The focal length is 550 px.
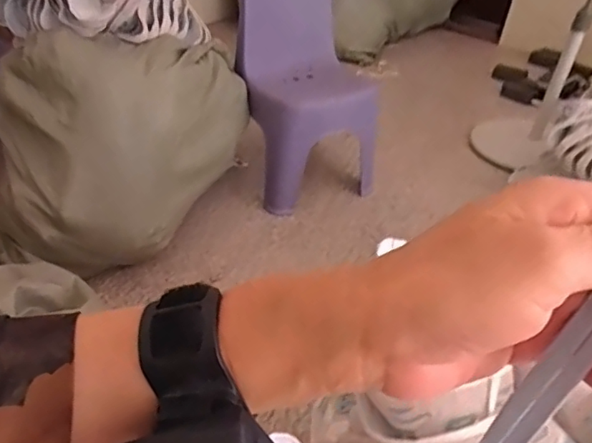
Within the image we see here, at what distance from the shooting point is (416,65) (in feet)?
7.699

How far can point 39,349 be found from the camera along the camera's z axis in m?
0.225

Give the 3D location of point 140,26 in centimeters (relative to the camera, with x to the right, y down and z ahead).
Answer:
(-36.0, -44.8, 124.7)

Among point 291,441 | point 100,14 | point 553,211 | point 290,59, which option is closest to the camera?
point 553,211

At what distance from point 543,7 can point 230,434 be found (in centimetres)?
255.9

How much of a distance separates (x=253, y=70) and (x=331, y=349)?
1.392m

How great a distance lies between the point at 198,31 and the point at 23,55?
434 millimetres

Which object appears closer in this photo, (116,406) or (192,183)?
(116,406)

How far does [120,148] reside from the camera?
1.154 metres

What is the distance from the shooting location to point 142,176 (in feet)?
3.989

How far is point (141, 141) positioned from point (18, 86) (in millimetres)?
304

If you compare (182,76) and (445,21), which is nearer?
(182,76)

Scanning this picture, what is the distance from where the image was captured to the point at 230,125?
4.595 ft

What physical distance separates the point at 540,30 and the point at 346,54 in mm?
760

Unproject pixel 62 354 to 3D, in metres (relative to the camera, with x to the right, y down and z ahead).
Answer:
(-0.101, 0.058, 0.223)

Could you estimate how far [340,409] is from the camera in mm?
863

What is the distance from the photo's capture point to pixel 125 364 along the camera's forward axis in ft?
0.748

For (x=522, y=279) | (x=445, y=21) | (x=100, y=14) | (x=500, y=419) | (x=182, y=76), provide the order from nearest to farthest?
(x=522, y=279) < (x=500, y=419) < (x=100, y=14) < (x=182, y=76) < (x=445, y=21)

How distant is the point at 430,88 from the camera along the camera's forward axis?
224.7 cm

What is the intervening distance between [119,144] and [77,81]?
0.155 m

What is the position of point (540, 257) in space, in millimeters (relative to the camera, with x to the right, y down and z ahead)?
(74, 12, 189)

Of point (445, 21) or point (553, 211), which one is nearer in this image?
point (553, 211)

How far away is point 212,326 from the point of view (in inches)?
8.48
